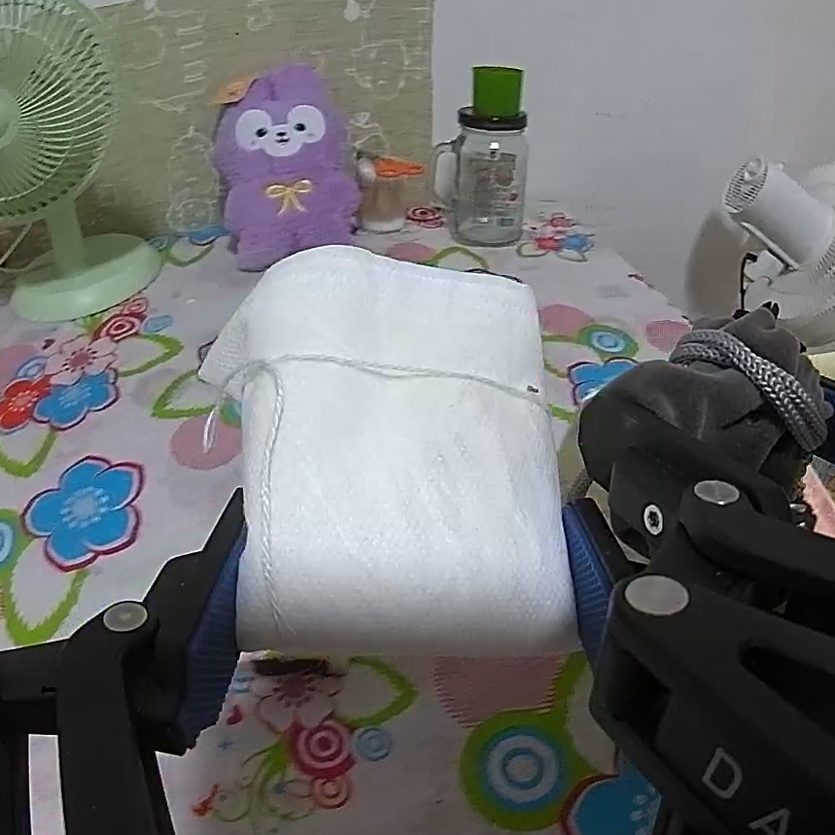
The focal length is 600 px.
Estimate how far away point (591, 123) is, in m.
0.733
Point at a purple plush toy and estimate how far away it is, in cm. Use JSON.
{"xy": [283, 158], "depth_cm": 55.9}
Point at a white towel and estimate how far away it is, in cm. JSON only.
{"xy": [401, 496], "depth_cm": 10.2}
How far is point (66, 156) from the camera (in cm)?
41.5
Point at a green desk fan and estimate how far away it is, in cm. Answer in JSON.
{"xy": [2, 84], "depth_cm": 34.8}
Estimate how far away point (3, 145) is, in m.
0.373
